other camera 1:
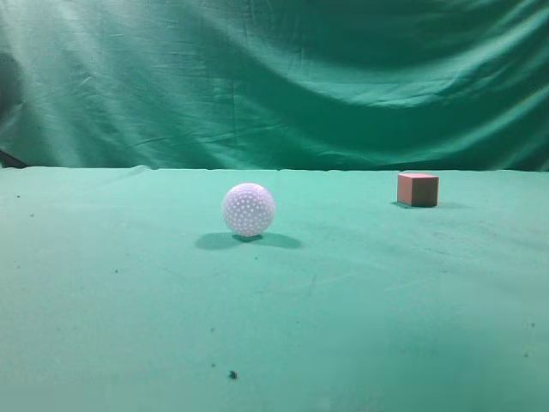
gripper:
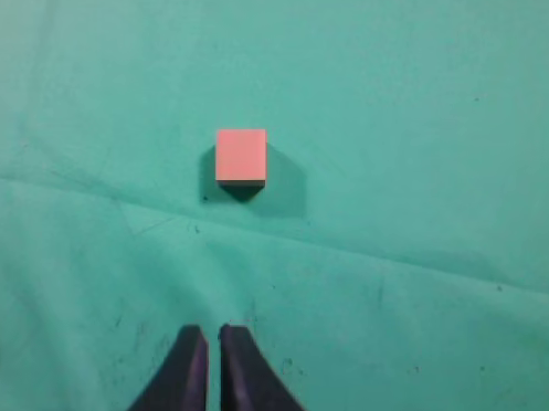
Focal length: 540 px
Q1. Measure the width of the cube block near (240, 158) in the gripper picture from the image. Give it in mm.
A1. 32 mm.

